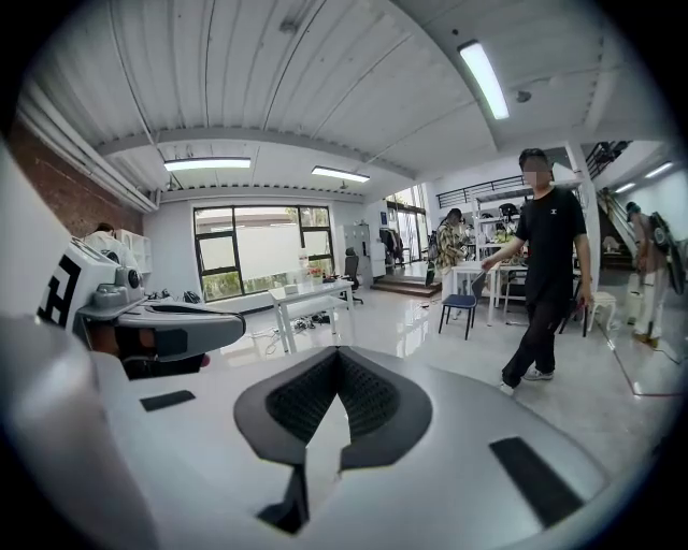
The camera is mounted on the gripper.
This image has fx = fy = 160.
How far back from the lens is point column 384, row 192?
4.38 metres
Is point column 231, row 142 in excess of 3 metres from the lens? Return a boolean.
False
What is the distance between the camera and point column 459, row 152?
2.39 metres
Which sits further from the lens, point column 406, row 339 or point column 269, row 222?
Point column 269, row 222
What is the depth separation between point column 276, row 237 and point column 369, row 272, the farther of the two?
0.71 metres
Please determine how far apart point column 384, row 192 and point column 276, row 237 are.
3.26 metres
